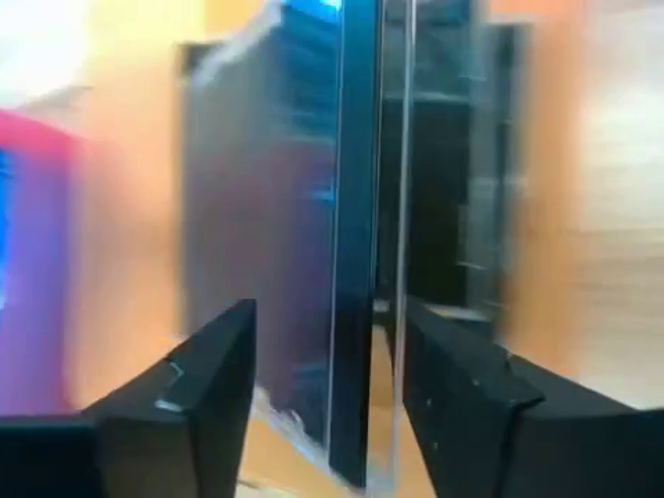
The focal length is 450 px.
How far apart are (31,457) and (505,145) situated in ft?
0.604

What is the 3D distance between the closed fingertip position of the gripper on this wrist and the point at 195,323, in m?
0.151

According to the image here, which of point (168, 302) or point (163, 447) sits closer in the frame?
point (163, 447)

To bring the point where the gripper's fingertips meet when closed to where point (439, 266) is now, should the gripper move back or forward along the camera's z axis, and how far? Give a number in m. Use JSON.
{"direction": "forward", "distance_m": 0.074}

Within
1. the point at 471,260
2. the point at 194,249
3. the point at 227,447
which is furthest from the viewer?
the point at 194,249

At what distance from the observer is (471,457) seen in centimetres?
7.2

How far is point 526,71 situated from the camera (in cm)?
18.1

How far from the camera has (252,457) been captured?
0.759 ft

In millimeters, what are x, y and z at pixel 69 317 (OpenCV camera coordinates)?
(-180, 47, 293)

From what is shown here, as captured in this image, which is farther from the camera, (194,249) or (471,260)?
(194,249)

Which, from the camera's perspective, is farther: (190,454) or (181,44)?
(181,44)

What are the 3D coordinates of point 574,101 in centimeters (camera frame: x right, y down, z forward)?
(9.0, -5.5, 17.6)

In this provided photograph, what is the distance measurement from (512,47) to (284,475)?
0.716 feet

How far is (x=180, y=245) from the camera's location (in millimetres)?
250

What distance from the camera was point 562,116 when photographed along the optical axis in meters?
0.178

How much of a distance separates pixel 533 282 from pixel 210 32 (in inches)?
8.08

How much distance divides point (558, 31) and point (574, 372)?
12.9 cm

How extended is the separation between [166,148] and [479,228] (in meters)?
0.178

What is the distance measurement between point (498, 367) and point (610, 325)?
12.4cm

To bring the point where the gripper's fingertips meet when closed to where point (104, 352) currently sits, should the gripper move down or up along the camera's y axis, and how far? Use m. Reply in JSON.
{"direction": "down", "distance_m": 0.049}

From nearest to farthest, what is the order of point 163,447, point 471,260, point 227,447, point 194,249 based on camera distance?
point 163,447 → point 227,447 → point 471,260 → point 194,249

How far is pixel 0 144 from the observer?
29.3cm

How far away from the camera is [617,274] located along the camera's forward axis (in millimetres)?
171

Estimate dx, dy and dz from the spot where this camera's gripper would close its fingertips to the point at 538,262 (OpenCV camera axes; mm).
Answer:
(79, -14, 71)

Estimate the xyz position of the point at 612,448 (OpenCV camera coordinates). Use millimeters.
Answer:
(27, 20, 46)

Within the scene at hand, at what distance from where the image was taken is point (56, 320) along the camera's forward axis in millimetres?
291

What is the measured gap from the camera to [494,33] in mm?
180
